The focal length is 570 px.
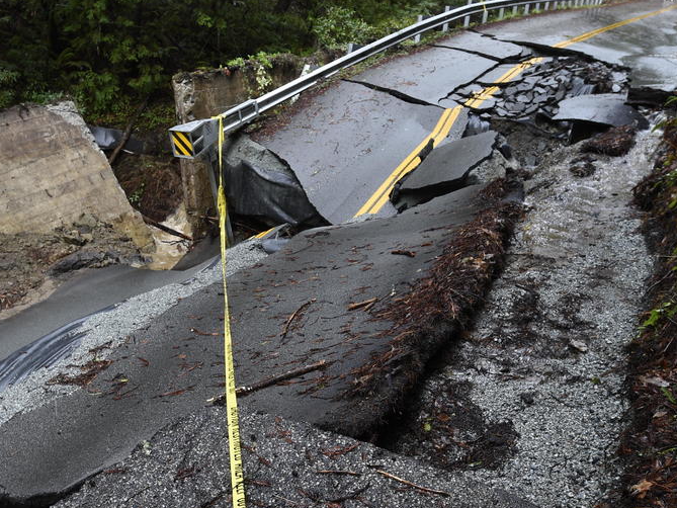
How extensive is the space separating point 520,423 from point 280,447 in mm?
1454

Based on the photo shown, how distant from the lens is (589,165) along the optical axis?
23.0ft

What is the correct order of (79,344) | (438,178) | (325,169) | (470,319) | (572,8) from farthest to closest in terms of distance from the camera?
(572,8)
(325,169)
(438,178)
(79,344)
(470,319)

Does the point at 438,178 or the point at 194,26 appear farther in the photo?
the point at 194,26

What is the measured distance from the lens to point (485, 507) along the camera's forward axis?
104 inches

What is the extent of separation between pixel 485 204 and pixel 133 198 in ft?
26.2

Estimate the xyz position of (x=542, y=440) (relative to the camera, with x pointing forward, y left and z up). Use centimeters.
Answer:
(327, -114, -105)

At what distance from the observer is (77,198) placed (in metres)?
9.68

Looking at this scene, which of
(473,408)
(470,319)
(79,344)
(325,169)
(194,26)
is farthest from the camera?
(194,26)

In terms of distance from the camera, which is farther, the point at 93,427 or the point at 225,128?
the point at 225,128

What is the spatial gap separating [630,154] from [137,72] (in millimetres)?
10854

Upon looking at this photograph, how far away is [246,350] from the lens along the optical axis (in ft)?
14.0

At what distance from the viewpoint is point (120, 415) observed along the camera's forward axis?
370 centimetres

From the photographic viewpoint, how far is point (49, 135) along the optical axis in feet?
31.9

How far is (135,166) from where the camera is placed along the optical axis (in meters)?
11.9

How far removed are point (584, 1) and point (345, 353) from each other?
2295 cm

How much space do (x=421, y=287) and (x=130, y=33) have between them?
1117 cm

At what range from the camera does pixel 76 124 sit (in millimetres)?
10079

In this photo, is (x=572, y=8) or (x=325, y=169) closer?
(x=325, y=169)

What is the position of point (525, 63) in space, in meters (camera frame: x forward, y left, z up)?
(12.13, -3.87, 3.98)

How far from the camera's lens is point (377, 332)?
4026 mm

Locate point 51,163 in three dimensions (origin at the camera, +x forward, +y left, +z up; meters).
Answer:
(9.60, 5.05, 1.59)

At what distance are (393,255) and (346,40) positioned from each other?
33.2 feet
